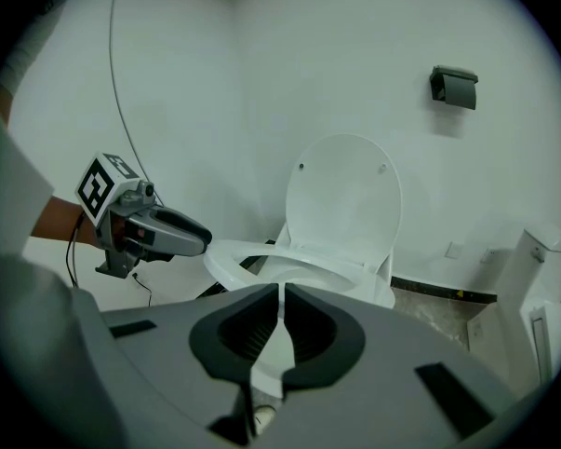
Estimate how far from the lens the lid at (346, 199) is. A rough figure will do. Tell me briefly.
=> Close to 396 millimeters.
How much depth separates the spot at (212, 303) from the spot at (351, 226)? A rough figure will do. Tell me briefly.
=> 335 millimeters more distance.
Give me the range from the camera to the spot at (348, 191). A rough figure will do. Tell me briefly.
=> Roughly 385 millimeters from the viewpoint.
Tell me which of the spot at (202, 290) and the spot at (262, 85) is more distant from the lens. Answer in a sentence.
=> The spot at (202, 290) is further away.
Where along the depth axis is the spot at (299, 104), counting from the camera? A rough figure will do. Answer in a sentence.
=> I'd estimate 573 millimeters.
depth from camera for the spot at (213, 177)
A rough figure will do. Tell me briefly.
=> 749 millimeters from the camera.
